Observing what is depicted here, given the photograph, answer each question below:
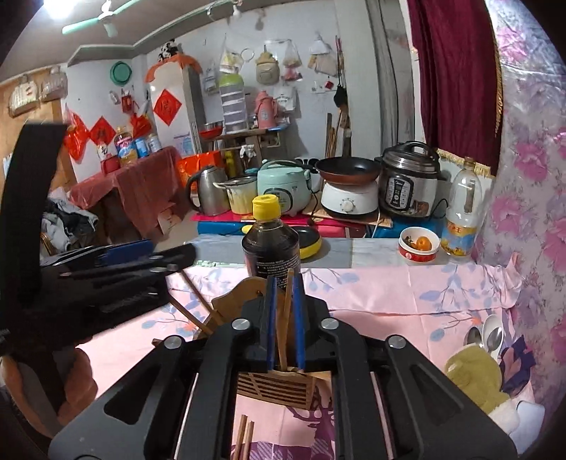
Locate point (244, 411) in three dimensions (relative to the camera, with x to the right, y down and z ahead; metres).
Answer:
(-0.058, 0.274, 0.231)

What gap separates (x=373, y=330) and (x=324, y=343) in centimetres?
34.4

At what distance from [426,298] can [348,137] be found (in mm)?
1919

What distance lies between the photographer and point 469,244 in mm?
440

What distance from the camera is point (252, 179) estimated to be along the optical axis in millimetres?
905

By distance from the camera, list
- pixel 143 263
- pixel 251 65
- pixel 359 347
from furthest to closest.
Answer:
pixel 251 65 → pixel 143 263 → pixel 359 347

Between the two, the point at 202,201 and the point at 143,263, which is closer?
the point at 143,263

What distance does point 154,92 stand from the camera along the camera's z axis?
71.83 inches

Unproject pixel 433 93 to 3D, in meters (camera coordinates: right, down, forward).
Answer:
(0.606, -0.539, 0.601)

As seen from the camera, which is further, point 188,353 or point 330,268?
point 330,268

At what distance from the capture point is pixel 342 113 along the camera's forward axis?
1.90m

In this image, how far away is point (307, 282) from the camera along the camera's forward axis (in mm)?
489

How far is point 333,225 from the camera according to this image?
0.81 metres

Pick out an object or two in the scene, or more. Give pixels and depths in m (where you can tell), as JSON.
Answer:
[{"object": "small bowl", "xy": [419, 246], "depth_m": 0.512}, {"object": "chopstick", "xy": [286, 318]}, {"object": "green cloth", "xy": [474, 379]}, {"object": "clear bottle", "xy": [462, 216]}, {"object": "yellow cap", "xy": [267, 208], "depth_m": 0.259}]

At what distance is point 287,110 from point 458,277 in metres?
2.07

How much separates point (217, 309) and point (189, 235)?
68.50 inches

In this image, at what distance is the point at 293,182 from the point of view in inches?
31.77

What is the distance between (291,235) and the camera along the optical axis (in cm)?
27.3
